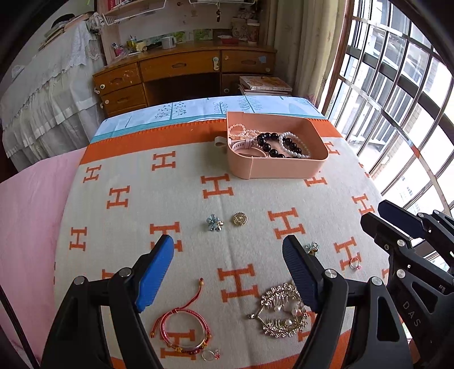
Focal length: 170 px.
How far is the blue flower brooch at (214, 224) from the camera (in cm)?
23.6
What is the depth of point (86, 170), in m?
0.301
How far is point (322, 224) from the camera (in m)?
0.238
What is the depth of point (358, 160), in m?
0.320
